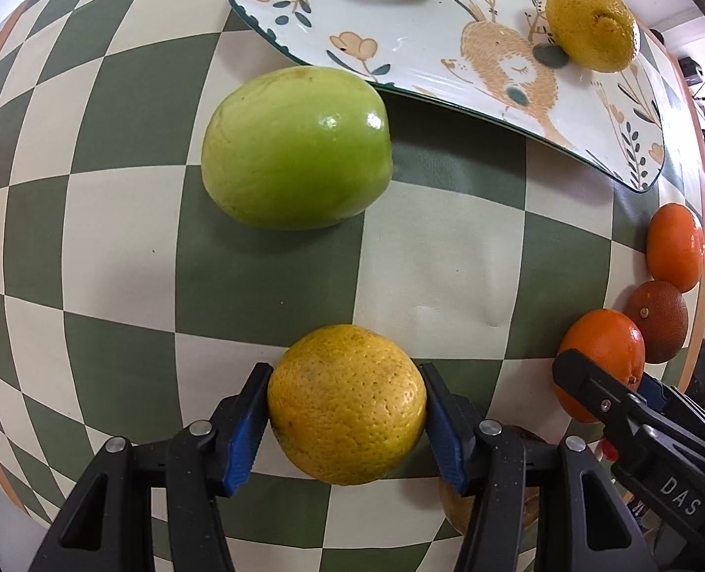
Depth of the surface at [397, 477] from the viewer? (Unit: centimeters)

14.5 cm

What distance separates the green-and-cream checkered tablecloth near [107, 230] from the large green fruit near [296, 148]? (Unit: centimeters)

10.7 cm

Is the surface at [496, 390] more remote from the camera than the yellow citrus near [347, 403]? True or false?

true

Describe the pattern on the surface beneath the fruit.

It has a checkered pattern of dark green and cream squares.

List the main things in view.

In view are a green fruit, yellow citrus-like fruits, orange-red and brown roundish items, a decorated plate, a checkered cloth and black gripper parts.

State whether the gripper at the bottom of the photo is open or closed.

The gripper's fingers are apart, with a round yellow fruit between them.

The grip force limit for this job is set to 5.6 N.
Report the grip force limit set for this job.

The grip force limit is 5.6 N.

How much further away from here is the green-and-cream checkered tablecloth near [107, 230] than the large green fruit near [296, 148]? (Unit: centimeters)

3.2 cm

